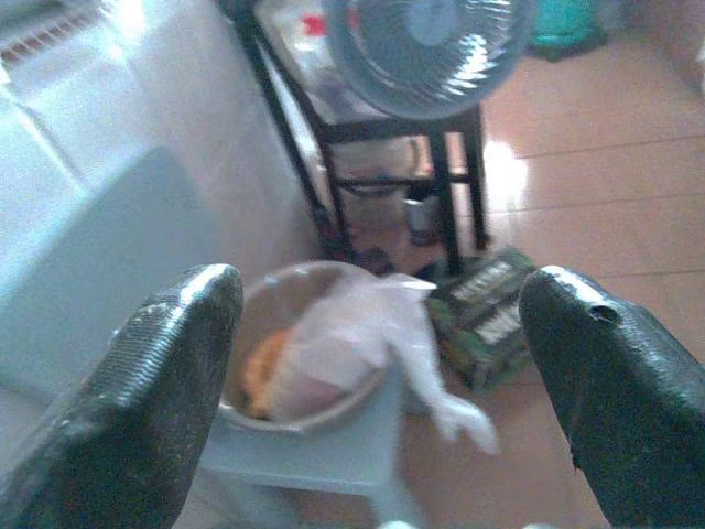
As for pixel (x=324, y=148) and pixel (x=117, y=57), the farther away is pixel (x=324, y=148).
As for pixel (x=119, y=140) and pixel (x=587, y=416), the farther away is pixel (x=119, y=140).
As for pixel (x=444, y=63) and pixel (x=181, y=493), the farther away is pixel (x=444, y=63).
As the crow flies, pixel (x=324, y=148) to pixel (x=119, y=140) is 527 mm.
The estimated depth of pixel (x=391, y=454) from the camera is 577 mm.
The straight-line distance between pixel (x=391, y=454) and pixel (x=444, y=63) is 492 mm.
